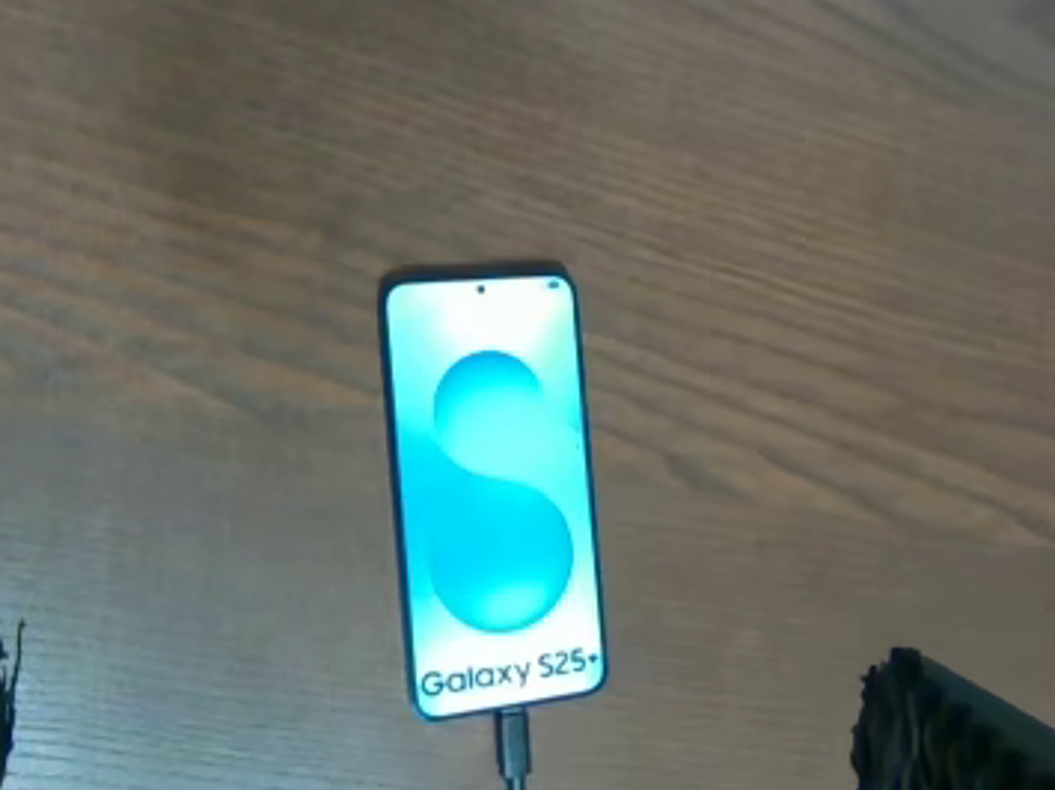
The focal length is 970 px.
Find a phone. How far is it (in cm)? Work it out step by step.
Location: (479, 322)
Edge pixels: (475, 266), (509, 704)
Size in pixels = sqrt((509 - 475)^2 + (704 - 266)^2) = 439 px
Actual size ≈ 16.1 cm
Distance from the camera = focal length * actual size / size in pixels = 970 * 16.1 / 439 = 35.6 cm
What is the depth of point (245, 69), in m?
0.344
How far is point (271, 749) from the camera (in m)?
0.335
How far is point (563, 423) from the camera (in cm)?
36.1
